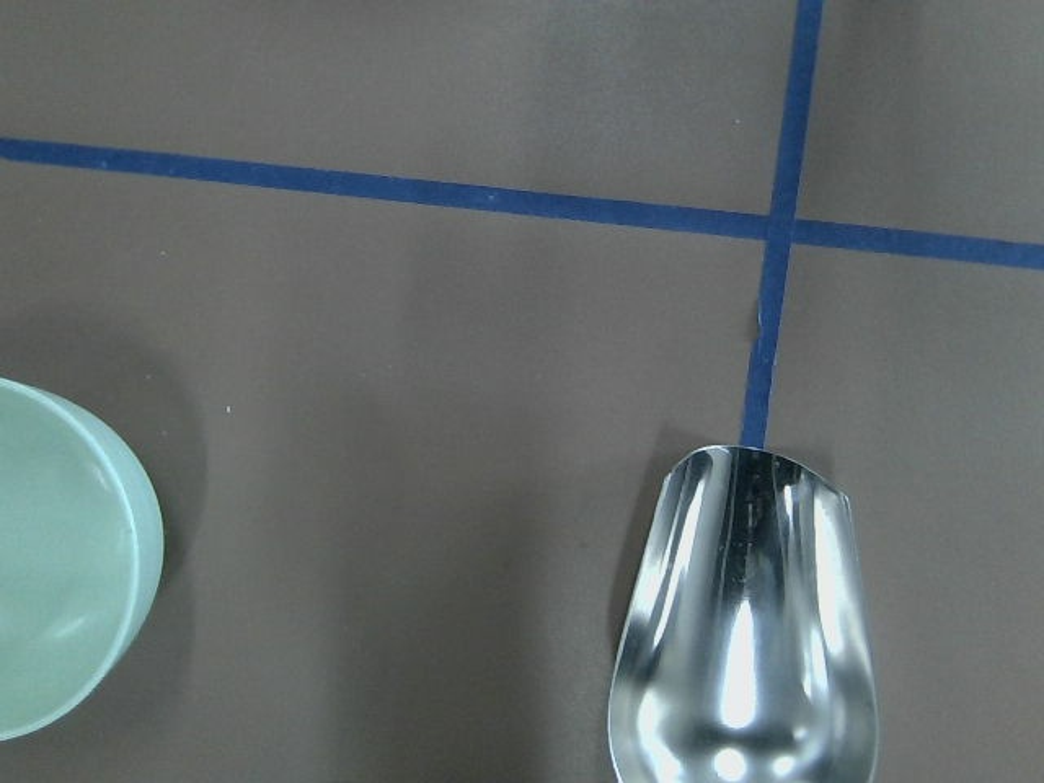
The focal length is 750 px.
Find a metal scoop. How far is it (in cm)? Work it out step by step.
Pixel: (744, 676)
Endpoints: (628, 614), (862, 614)
Span in the image = 862 - 628 = 234 px
Physical span ≈ 8.9 cm
Depth = focal length * physical span / span in the image = 750 * 8.9 / 234 = 28.5 cm
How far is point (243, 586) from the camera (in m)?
0.32
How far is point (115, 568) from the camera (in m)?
0.32
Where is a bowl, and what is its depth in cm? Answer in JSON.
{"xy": [82, 526], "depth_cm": 32.0}
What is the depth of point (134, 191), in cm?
32.5
